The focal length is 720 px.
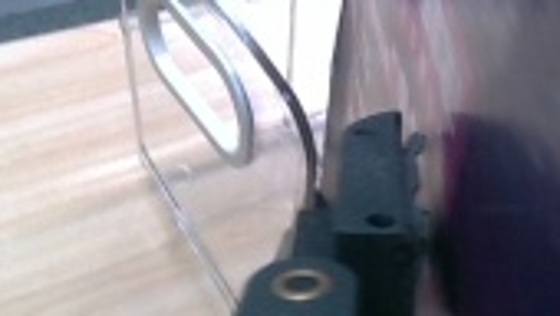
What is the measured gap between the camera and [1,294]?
0.313 meters

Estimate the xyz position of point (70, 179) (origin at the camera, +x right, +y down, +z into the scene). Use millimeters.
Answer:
(-99, 10, 360)

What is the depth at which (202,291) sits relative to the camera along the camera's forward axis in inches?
12.50

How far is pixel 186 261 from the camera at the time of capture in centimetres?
32.8

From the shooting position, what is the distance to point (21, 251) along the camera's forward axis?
0.329 m

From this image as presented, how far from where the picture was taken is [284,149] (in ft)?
0.672

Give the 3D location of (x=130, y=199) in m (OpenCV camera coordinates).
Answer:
(-0.069, 0.019, 0.352)

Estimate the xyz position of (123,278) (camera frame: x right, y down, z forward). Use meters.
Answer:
(-0.066, 0.051, 0.321)

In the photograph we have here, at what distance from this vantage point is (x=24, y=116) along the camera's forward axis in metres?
0.389

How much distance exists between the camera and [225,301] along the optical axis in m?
0.314

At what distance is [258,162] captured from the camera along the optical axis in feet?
0.739

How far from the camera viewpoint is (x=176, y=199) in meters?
0.339
